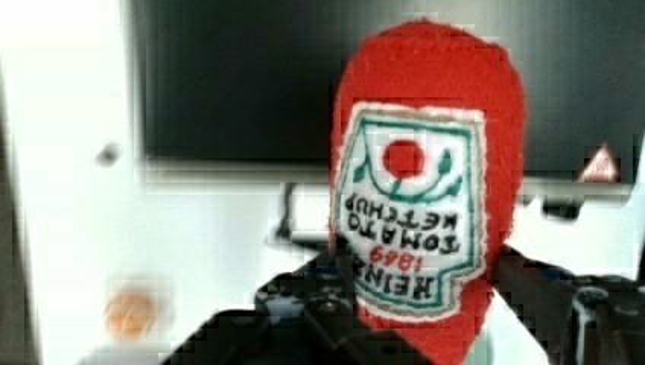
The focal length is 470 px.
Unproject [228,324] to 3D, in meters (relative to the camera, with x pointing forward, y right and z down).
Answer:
(0.101, -0.022, 0.032)

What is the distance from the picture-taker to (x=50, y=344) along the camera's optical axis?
454 millimetres

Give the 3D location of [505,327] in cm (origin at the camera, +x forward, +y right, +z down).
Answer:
(45.3, 16.9, 14.5)

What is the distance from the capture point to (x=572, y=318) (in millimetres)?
121

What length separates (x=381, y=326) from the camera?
15.3 cm

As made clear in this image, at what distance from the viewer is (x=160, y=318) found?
456 millimetres

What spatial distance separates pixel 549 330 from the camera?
0.435ft

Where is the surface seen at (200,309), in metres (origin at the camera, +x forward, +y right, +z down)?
(0.457, -0.126, 0.128)

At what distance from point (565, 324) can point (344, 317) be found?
6.2 cm

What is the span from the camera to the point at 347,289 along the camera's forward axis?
4.83 inches

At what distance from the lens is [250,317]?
10.4cm

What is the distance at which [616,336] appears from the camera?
0.097 m

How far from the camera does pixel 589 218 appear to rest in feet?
1.517
